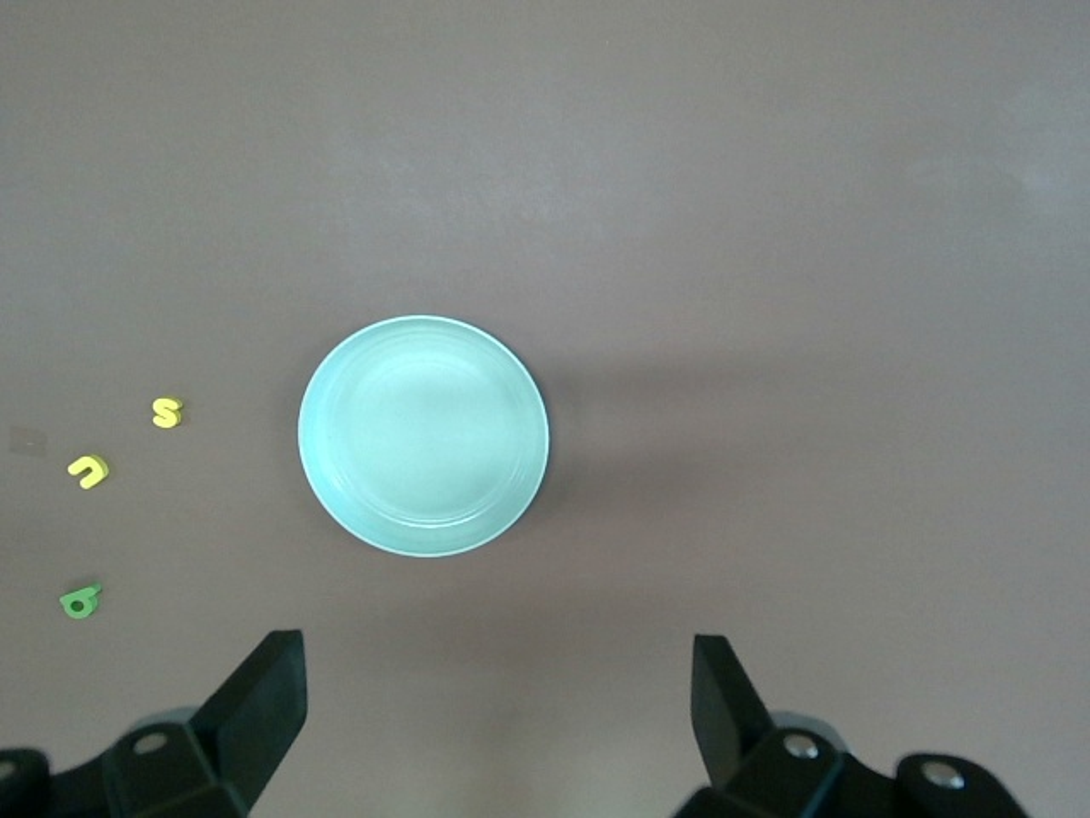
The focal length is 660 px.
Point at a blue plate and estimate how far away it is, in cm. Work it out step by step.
Location: (421, 416)
Opposite edges: (298, 436), (547, 436)
Apparent span = 547 - 298 = 249 px
Physical span ~ 19.9 cm
Distance from the camera = focal length * physical span / apparent span = 660 * 19.9 / 249 = 52.7 cm
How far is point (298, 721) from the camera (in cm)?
14.6
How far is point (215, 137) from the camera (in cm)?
50.3
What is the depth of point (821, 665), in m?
0.596
